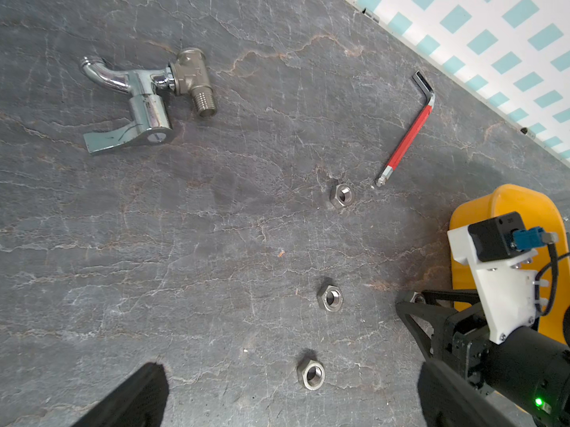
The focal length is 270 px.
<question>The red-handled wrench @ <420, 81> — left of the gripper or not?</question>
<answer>nope</answer>
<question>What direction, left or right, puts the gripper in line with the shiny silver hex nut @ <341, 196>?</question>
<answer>right</answer>
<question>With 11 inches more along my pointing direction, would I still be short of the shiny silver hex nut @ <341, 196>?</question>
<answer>nope</answer>
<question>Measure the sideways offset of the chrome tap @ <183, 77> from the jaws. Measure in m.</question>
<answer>left by 0.091</answer>
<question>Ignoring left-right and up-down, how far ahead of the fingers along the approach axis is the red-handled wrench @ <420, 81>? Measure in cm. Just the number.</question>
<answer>37.2</answer>
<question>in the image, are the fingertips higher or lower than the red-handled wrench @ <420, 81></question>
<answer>lower</answer>
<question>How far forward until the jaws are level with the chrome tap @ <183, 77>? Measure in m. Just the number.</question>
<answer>0.202</answer>
